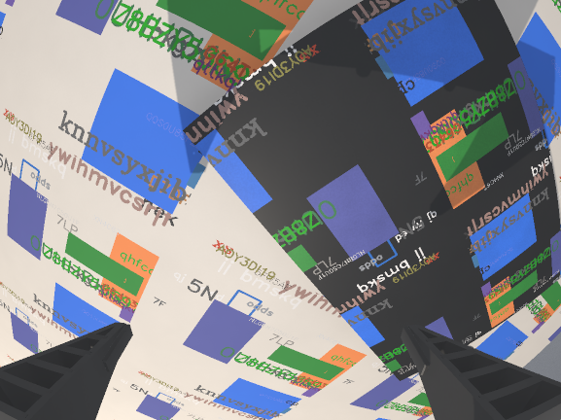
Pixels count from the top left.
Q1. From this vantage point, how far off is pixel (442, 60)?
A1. Around 10.1 centimetres.

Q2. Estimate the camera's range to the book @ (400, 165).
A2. 12.1 centimetres.

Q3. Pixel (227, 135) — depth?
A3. Around 11.6 centimetres.

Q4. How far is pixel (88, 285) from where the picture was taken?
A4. Its depth is about 16.9 centimetres.

